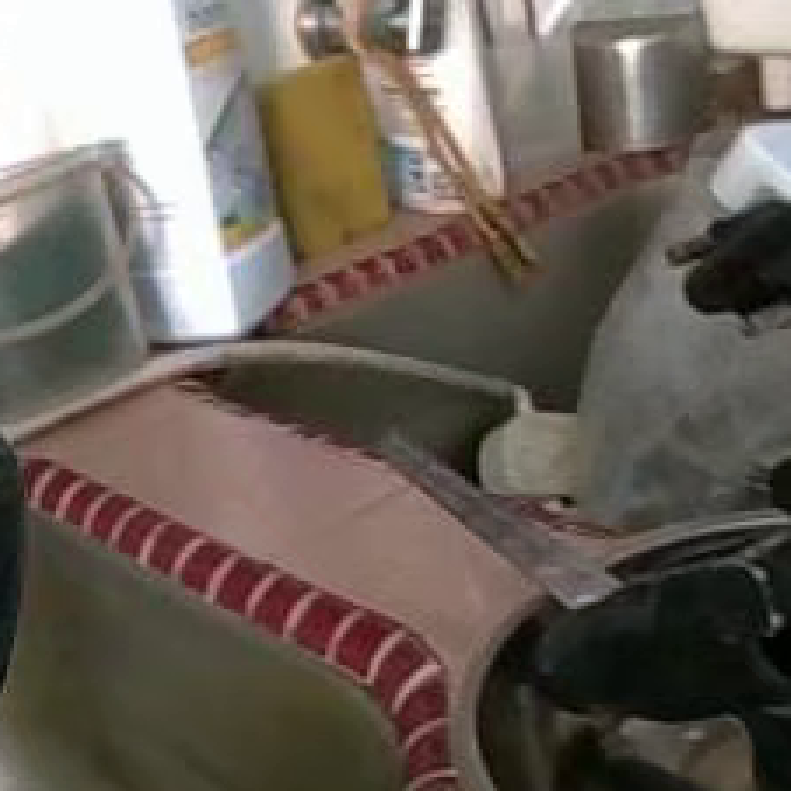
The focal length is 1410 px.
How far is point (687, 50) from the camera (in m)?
0.816
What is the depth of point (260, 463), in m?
0.504
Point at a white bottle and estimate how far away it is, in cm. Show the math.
Location: (148, 15)
Opposite edges: (52, 90), (242, 57)
Span in the image = sqrt((242 - 52)^2 + (90 - 57)^2) = 193 px
True span: about 8.3 cm
Depth = focal length * true span / span in the image = 1410 * 8.3 / 193 = 60.6 cm
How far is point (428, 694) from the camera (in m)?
0.361
